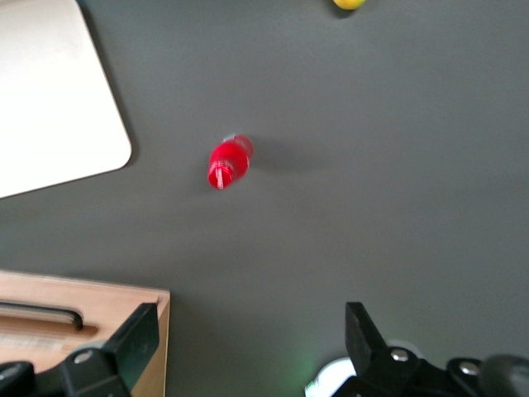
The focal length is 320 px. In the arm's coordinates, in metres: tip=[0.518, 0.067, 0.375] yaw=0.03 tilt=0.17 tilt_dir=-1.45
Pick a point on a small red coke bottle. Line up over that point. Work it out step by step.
Small red coke bottle: pixel (230, 157)
Spot straight below the gripper: (259, 164)
Offset right in the picture ~ -0.030 m
Offset up in the picture ~ 0.037 m
Picture right, in the arm's axes = (cos(yaw), sin(yaw)) = (cos(0.03), sin(0.03)) = (1.000, 0.030)
Picture up, in the arm's axes = (-sin(yaw), cos(yaw)) = (-0.030, 1.000)
Move = offset right * picture right + offset up * picture up = -0.030 * (1.000, 0.030) + 0.037 * (-0.030, 1.000) = (-0.031, 0.036) m
Goal = tip + move = (0.518, 0.067) + (-0.031, 0.036) = (0.487, 0.103) m
Distance to move = sqrt((-0.031)**2 + 0.036**2) = 0.048 m
Already lined up (within 0.02 m)? 0.048 >= 0.02, so no
